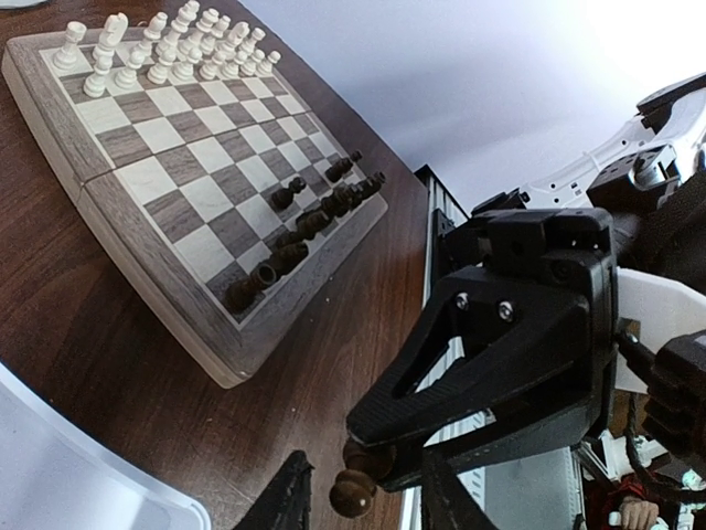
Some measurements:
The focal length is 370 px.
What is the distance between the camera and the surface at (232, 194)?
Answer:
9.6 inches
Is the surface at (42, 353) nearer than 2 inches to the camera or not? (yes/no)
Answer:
no
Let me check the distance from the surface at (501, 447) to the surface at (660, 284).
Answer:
3.1 inches
